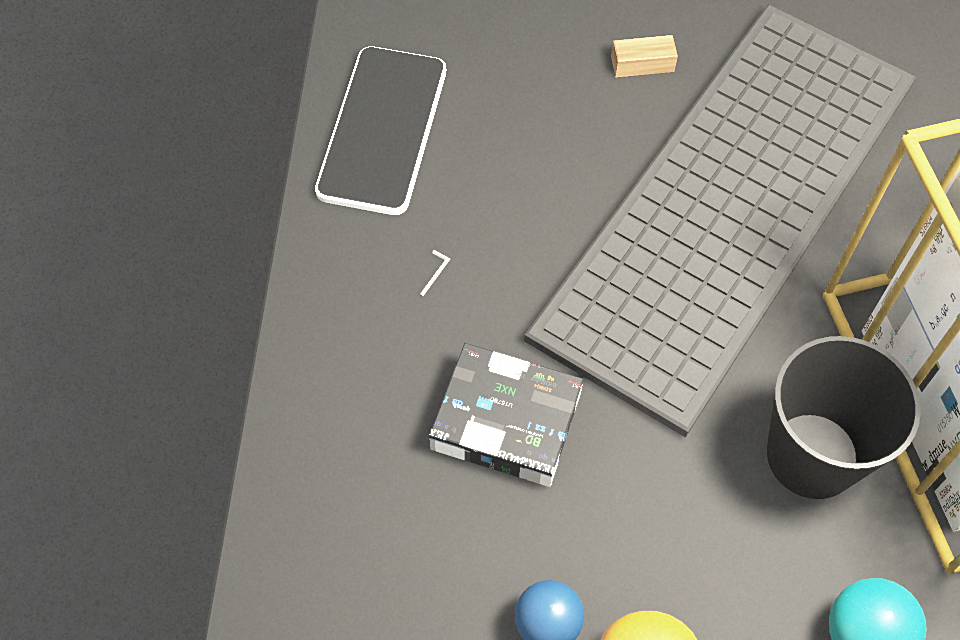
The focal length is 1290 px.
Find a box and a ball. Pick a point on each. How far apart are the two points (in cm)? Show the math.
Box: pixel (506, 414), depth ≈ 85.1 cm
Ball: pixel (549, 612), depth ≈ 77.5 cm
Gap in the image plane ≈ 11.6 cm
Depth gap = 85.1 − 77.5 = 7.6 cm
Distance = √(gap in the image plane² + depth gap²) = √(11.6² + 7.6²) = 13.9 cm
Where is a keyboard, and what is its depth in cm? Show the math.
Position in the image: (720, 219)
Edge pixels: (650, 163), (799, 260)
Apparent size = √((799 − 650)² + (260 − 163)²) = 178 px
Real size ≈ 13.0 cm
Distance = focal length × real size / apparent size = 1290 × 13.0 / 178 = 94.2 cm
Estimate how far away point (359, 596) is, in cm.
82.2
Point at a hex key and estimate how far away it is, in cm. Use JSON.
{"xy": [437, 272], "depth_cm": 92.8}
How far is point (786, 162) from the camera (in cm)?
96.1
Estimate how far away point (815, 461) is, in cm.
77.7
